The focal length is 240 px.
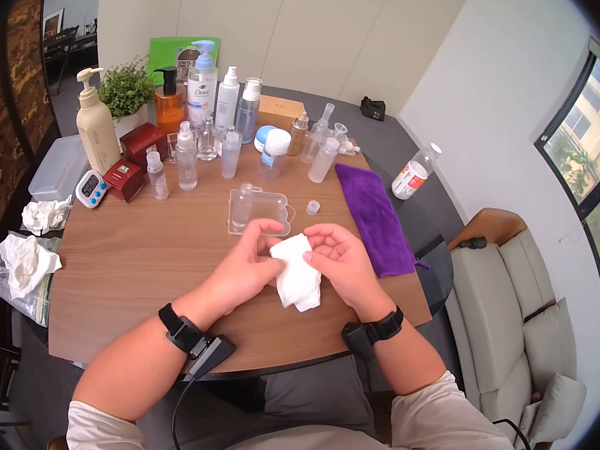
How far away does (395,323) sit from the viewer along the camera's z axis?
1.033 ft

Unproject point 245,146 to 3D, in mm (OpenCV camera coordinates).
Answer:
(-132, -194, 546)

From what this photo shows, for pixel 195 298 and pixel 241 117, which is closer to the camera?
pixel 195 298

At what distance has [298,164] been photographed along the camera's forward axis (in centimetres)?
55.3

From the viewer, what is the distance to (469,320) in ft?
2.841

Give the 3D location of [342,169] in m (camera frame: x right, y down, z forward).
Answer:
(0.107, -0.140, 0.582)

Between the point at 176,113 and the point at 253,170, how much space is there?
0.215 meters

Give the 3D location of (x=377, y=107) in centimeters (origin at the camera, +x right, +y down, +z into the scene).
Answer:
(94.0, -140.9, 248.0)

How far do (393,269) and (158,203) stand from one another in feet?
1.585

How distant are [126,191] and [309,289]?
37.3 centimetres

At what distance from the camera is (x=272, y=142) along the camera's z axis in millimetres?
429

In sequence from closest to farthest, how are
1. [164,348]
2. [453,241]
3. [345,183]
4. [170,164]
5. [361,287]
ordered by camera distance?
[164,348] → [361,287] → [170,164] → [345,183] → [453,241]

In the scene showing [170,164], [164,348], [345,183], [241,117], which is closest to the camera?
[164,348]

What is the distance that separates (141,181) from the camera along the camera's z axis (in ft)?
1.250

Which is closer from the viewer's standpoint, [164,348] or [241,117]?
[164,348]

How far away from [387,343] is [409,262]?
0.229 meters

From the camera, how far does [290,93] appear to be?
2.064m

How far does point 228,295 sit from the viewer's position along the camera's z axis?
0.863 feet

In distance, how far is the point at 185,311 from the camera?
24.1 cm

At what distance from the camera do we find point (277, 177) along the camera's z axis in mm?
509

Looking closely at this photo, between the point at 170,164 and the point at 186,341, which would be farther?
the point at 170,164

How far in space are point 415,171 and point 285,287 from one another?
47.1cm

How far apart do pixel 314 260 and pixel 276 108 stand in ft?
1.575
